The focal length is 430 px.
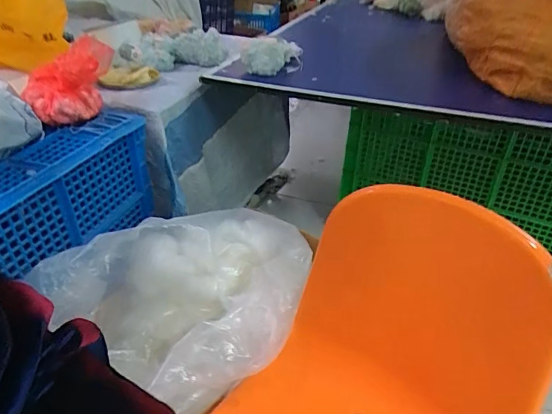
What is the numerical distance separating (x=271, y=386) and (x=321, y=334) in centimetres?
10.1

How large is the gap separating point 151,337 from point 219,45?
63.9 centimetres

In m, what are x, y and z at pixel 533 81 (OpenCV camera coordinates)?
(0.529, -0.258, 0.886)

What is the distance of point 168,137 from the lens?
0.890 meters

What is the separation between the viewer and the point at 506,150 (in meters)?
1.058

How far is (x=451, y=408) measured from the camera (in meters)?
0.524

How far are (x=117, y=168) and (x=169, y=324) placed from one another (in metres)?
0.284

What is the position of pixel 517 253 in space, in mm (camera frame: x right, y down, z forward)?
(246, 48, 440)

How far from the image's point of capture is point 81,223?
70.6 cm

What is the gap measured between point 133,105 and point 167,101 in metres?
0.068

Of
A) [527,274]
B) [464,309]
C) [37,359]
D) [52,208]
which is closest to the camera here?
[37,359]

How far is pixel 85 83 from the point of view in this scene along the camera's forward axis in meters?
0.756

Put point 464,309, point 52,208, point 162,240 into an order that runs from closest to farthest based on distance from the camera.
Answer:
point 464,309
point 52,208
point 162,240

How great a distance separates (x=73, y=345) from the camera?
1.103 feet

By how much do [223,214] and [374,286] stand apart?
340mm

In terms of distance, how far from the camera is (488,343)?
0.497 meters

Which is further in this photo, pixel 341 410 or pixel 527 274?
pixel 341 410

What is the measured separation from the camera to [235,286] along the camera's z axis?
28.95 inches

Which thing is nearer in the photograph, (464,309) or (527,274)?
(527,274)

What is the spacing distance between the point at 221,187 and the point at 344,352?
0.674m

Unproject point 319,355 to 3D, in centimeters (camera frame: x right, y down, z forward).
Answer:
(6.2, 21.1, 61.6)

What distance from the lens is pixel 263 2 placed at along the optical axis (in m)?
1.694

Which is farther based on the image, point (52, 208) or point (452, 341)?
point (52, 208)
